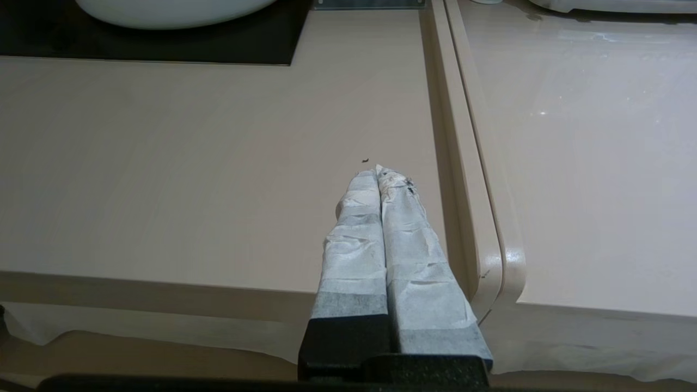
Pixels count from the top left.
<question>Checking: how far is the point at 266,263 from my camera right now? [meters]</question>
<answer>0.214 m</answer>
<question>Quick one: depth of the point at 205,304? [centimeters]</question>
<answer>22.7 cm</answer>
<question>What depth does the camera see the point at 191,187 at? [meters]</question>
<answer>0.253 m</answer>
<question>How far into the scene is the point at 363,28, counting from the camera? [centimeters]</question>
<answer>40.6 cm</answer>
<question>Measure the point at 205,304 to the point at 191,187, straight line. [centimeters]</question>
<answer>8.5 cm</answer>
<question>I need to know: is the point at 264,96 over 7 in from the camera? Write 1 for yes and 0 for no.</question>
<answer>1</answer>
